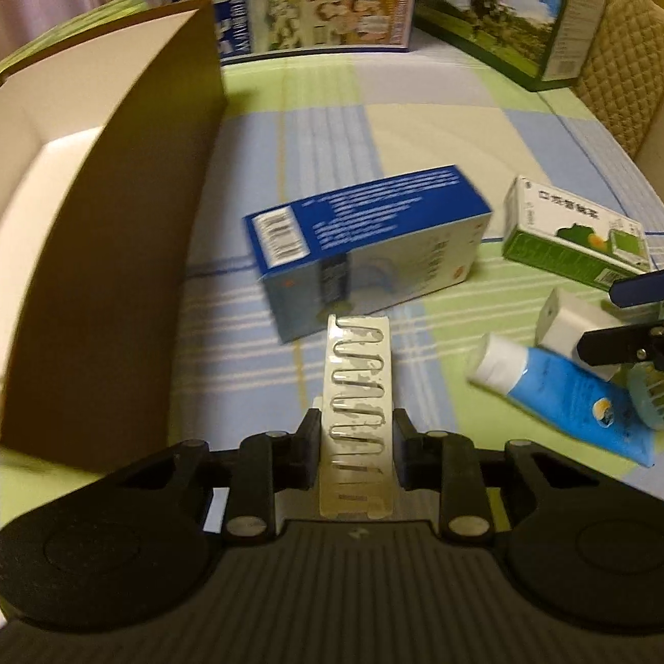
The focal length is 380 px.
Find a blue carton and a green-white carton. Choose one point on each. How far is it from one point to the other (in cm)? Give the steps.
Blue carton: pixel (369, 244), depth: about 16.4 cm
Green-white carton: pixel (572, 236), depth: about 21.9 cm
Difference across the image: about 13.9 cm
Depth difference = 21.9 - 16.4 = 5.5 cm
Distance = sqrt(difference across the image^2 + depth difference^2) = sqrt(13.9^2 + 5.5^2) = 14.9 cm
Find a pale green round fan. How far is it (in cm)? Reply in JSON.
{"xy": [656, 398], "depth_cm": 17.3}
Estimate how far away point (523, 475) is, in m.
0.075
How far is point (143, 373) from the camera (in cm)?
15.9
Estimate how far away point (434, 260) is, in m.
0.196
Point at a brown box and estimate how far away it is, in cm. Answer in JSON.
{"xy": [112, 266], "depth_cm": 13.2}
